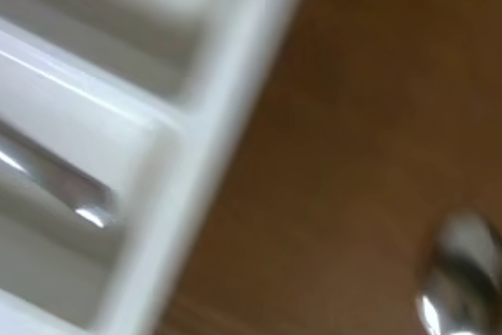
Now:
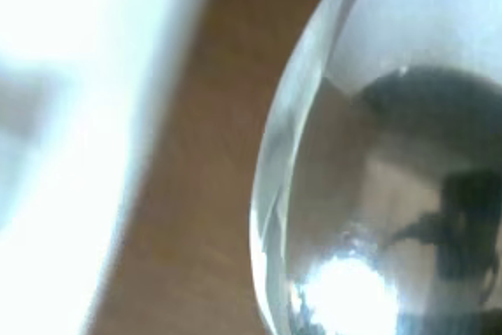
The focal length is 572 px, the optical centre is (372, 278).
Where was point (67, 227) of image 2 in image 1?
[93, 83]
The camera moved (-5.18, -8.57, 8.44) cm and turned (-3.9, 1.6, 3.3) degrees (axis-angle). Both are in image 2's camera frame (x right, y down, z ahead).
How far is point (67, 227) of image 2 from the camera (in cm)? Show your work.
In image 1: (93, 83)
Lens distortion: small
Without the rotation = (93, 83) rotated by (3.9, -1.6, -3.3) degrees = (53, 53)
Shift in y = 53 − 227 = -174 px
Pixels from centre = 53 − 278 = -225 px
Depth = (focal length × move down − pixels from centre × move ahead) ÷ shift = (572 × (-8.57) − (-225) × 8.44) ÷ (-174) = (-4902.04 − (-1899)) ÷ (-174) = -3003.04 ÷ (-174) = 17.3 cm
